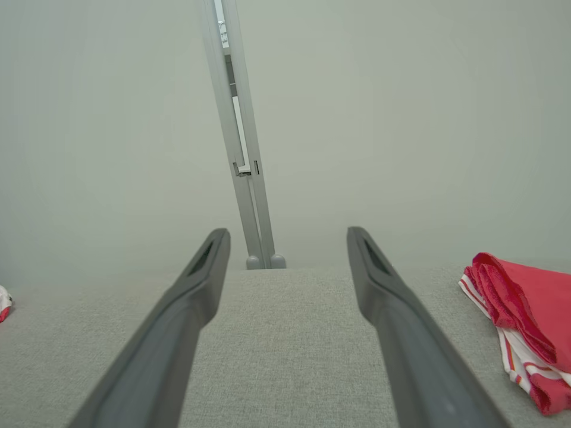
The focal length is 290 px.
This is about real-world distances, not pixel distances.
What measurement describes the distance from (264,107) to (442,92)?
38.2cm

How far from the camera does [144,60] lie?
0.676 metres

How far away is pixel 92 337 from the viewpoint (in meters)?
0.364

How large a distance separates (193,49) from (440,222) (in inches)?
27.64

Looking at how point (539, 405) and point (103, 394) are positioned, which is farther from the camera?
point (539, 405)

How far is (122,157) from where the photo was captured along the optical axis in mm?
772

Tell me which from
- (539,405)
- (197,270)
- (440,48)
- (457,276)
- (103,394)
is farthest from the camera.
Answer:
(440,48)

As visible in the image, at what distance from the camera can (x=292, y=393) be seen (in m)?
0.260

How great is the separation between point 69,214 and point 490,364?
1.041 meters

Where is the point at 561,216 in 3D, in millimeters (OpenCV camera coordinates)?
(628, 5, 663)

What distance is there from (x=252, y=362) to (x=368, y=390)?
11.3cm

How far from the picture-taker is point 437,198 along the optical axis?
69.1cm

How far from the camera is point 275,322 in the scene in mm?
351

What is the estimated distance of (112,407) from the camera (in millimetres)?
51

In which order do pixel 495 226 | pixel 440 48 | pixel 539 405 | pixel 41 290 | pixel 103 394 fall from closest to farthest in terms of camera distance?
pixel 103 394 → pixel 539 405 → pixel 41 290 → pixel 440 48 → pixel 495 226

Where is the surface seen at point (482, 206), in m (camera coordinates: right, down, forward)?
(0.454, -0.017, 0.682)

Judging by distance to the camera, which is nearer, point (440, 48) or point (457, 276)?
point (457, 276)

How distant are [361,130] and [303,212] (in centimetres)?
24.0

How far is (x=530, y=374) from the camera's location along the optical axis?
0.767 ft

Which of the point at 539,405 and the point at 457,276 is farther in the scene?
the point at 457,276

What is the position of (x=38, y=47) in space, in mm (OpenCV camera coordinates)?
(-625, -422, 698)

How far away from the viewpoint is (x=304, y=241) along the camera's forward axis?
2.568ft

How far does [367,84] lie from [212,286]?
0.649 metres
